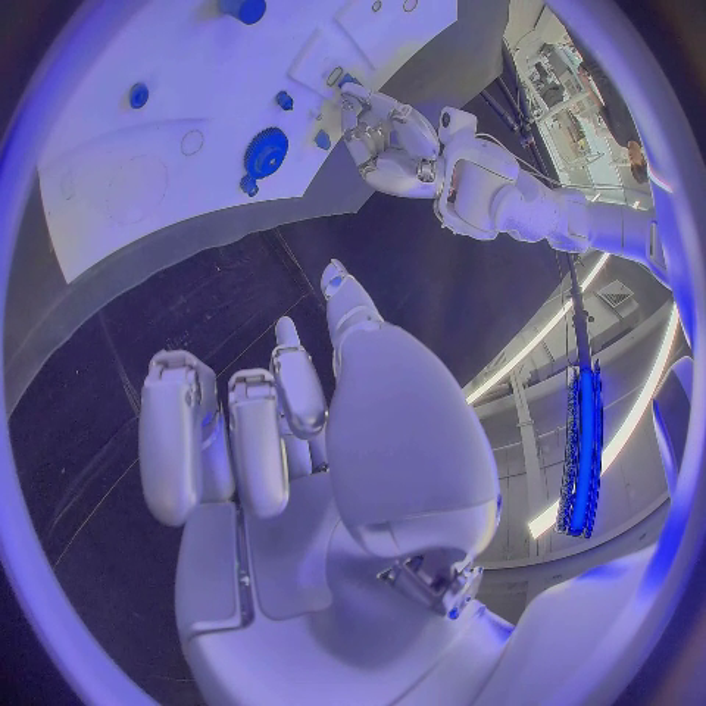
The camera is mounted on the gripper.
| closest to lens, the blue gear at (265, 152) or pixel (428, 324) | the blue gear at (265, 152) |
| farthest of pixel (500, 449) and pixel (187, 190) | pixel (500, 449) |
| nearer to lens (pixel (261, 252) / pixel (203, 293)) | pixel (203, 293) |
| pixel (455, 328) range from camera | 102.9cm |
| pixel (293, 180) depth (from camera) | 29.5cm |
